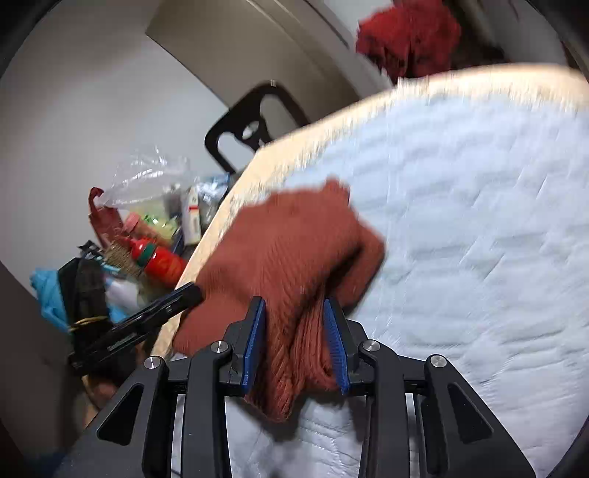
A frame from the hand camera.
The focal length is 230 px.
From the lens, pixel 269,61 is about 29.5 inches away.
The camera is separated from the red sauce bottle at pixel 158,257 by 16.4 inches.
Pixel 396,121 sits 9.6 inches from the camera.
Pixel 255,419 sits 5.2 inches from the camera.
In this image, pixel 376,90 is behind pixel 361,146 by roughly 29.2 inches.
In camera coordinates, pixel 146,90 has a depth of 28.3 inches.
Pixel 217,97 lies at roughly 39.0 inches from the camera.
